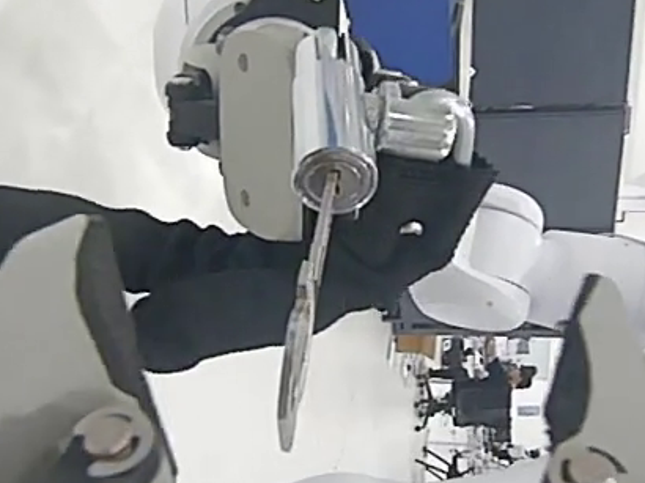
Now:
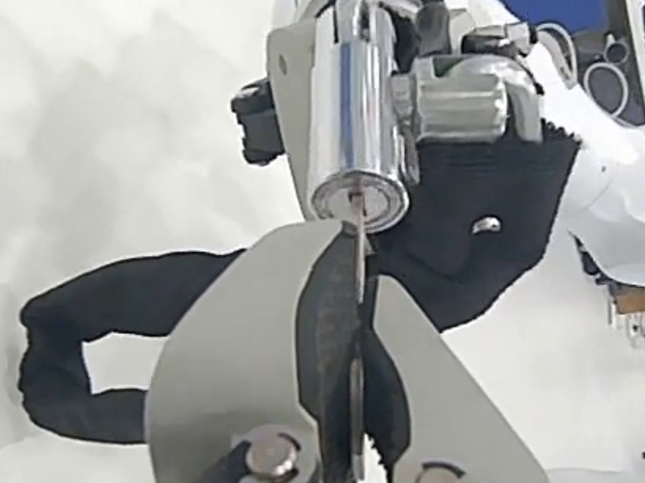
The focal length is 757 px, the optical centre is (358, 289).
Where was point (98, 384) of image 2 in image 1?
out of view
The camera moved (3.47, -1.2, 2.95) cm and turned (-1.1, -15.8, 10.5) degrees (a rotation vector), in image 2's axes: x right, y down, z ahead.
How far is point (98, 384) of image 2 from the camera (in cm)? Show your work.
Same point in image 1: out of view, so can't triangulate
Depth: about 36.1 cm
